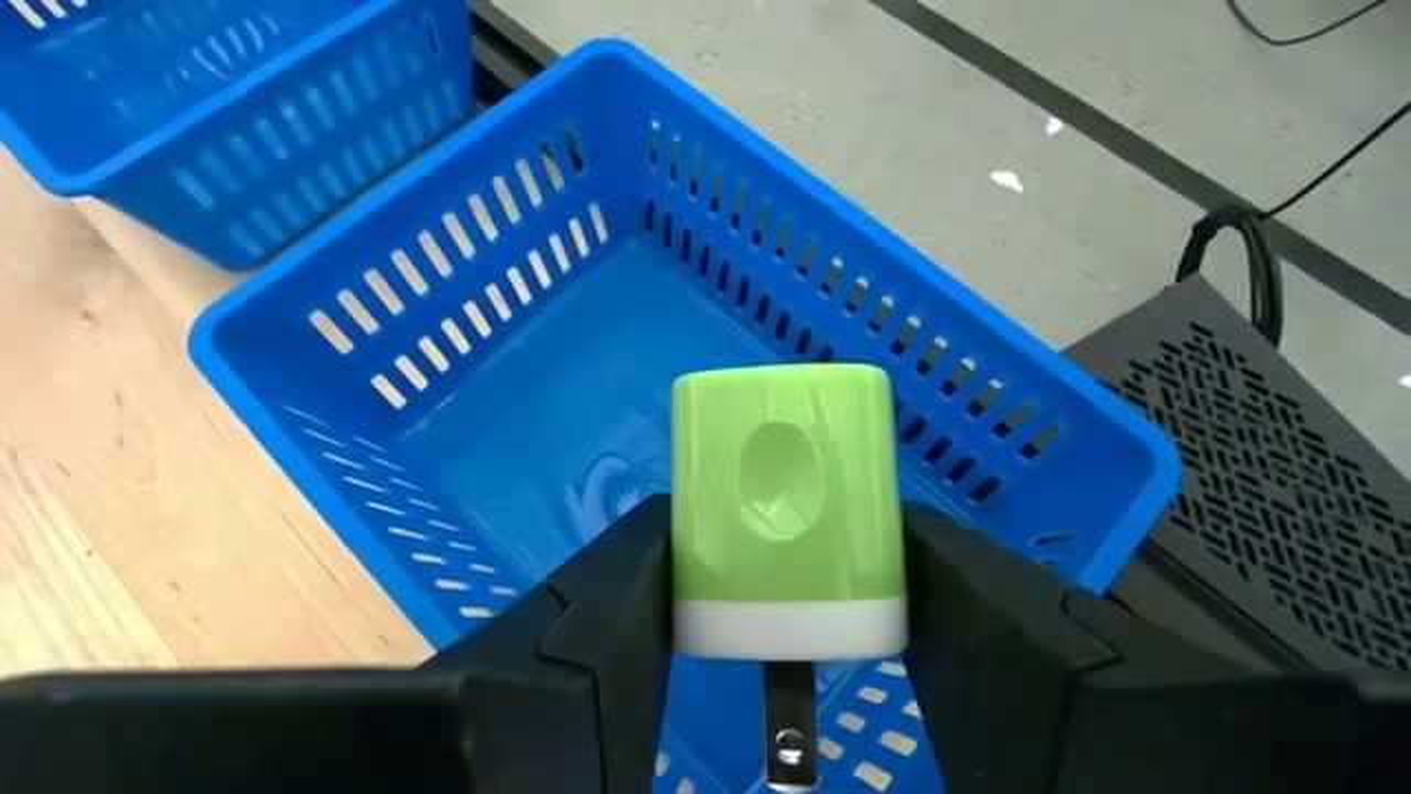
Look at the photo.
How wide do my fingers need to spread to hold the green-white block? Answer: Approx. 1.0 in.
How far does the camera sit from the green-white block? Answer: Approx. 3.1 in.
